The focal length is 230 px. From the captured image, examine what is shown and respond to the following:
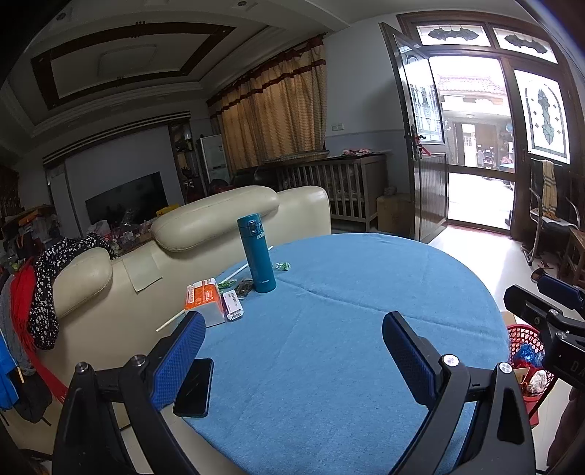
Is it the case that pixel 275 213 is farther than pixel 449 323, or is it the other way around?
pixel 275 213

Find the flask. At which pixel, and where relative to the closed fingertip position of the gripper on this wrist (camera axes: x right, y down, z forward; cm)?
(256, 253), offset (-9.3, -2.9, 46.2)

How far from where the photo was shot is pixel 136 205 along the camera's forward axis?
3370 millimetres

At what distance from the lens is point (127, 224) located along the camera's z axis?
8.631 ft

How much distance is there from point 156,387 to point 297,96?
3527mm

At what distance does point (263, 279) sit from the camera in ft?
2.049

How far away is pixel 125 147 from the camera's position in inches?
121.07

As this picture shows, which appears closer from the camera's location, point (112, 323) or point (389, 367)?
point (389, 367)

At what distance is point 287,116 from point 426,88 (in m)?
2.141

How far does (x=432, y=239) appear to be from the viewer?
2.023 metres

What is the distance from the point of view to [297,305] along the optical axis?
21.99 inches

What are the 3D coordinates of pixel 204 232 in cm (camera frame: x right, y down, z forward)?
(-29.4, -6.2, 71.9)

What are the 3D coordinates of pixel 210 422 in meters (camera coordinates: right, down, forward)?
(-0.139, 0.293, 0.281)

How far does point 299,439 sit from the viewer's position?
0.815 ft

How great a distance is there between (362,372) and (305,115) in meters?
3.283

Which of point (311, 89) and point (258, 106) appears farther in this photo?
point (258, 106)

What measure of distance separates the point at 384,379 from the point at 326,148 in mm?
3090

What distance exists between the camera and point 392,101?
1983 millimetres
